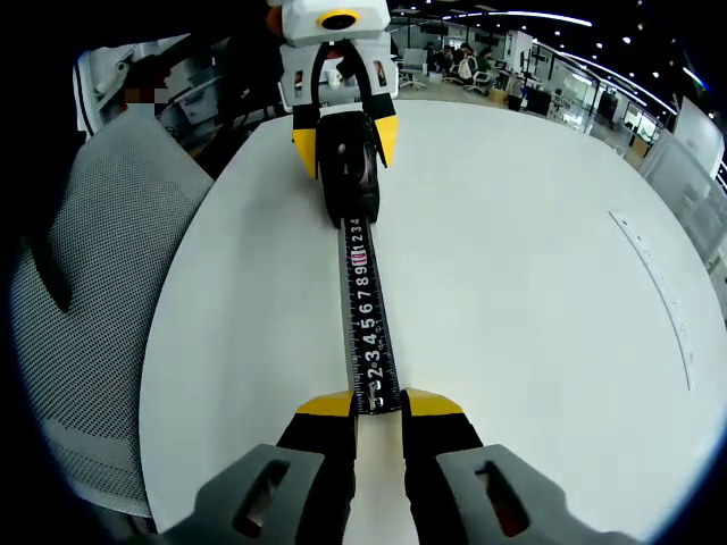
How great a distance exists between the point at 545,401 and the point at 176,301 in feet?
1.003

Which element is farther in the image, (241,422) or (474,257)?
(474,257)

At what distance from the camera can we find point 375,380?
11.5cm

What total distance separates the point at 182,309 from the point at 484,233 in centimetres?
27.7

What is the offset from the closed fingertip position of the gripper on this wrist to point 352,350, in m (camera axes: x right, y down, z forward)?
(-0.015, -0.023, 0.001)

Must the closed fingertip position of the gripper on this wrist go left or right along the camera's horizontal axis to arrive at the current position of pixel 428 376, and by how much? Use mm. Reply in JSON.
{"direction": "right", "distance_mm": 29}

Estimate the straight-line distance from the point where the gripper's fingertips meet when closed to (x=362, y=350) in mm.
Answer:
25

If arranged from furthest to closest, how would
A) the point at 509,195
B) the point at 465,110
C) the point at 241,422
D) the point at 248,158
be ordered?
the point at 465,110 > the point at 248,158 > the point at 509,195 > the point at 241,422

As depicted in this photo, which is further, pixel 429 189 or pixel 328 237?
pixel 429 189

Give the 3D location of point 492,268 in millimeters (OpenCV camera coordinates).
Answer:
(94, -8, 172)

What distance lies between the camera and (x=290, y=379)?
0.435 ft

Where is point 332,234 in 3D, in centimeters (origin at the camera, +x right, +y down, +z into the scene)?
(-3.4, -3.7, 19.9)

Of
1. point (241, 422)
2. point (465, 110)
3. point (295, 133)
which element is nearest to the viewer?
point (241, 422)

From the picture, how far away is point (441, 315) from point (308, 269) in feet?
0.336

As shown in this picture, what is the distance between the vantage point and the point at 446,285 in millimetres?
165

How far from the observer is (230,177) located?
0.944 feet

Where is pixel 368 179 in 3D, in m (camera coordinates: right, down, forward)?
(-0.003, -0.074, 0.171)

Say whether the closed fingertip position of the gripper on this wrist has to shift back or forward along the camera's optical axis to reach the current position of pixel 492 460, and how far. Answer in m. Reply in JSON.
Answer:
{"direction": "back", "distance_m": 0.077}

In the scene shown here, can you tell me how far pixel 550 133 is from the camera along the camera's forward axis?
0.394 meters

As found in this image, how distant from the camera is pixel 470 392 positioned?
0.123m

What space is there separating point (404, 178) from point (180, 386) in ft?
0.945

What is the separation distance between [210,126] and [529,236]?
1.403 meters

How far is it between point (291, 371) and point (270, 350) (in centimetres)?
2.1

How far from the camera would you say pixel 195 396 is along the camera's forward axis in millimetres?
122

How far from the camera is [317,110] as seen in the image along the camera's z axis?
164mm

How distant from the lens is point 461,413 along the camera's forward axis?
80 mm

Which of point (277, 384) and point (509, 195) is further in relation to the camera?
point (509, 195)
